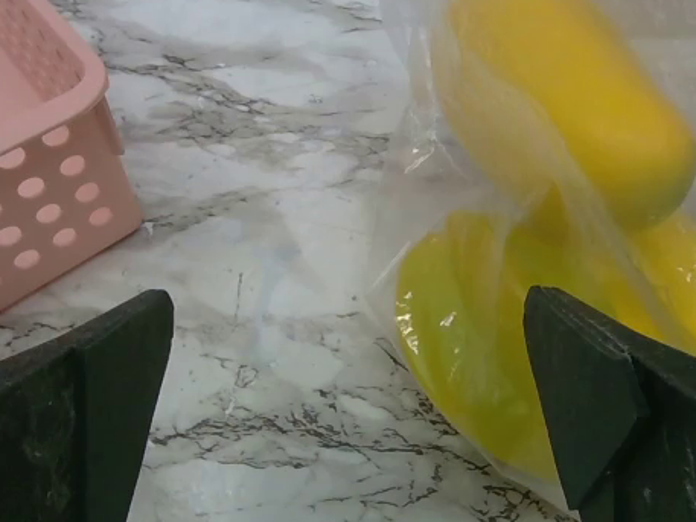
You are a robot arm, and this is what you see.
How far is the point at (x=454, y=58) from where the picture was taken (metres)? Leave out the unit.
0.192
Straight-line distance, the point at (x=507, y=492) to the point at (x=105, y=262) (metres)? Leave out the unit.
0.178
i need the depth for the point at (x=503, y=89)
[metres] Leave out the unit.
0.173
which is deeper the point at (x=268, y=248) or the point at (x=507, y=492)
point at (x=268, y=248)
Check whether the point at (x=105, y=262) lies at a greater depth than the point at (x=486, y=162).
Yep.
what depth is the point at (x=108, y=204) at
[metres] Leave out the unit.
0.230
What's the distance between the point at (x=486, y=162) and the point at (x=268, y=248) (metres)? Leave out the unit.
0.106
